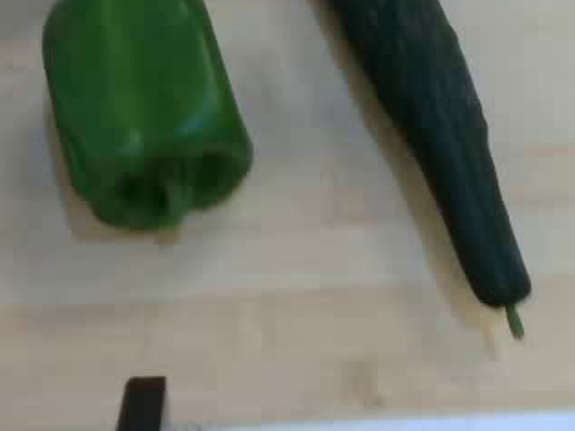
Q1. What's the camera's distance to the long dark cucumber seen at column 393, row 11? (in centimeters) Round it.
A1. 40 cm

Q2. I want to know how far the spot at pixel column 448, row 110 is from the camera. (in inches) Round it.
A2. 15 in

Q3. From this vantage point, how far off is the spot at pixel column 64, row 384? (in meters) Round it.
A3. 0.40 m

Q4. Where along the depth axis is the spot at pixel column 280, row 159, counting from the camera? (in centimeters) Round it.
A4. 42 cm

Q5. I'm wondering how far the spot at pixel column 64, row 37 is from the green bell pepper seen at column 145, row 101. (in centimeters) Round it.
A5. 4 cm

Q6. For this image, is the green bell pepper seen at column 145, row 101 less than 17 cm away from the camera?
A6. nope

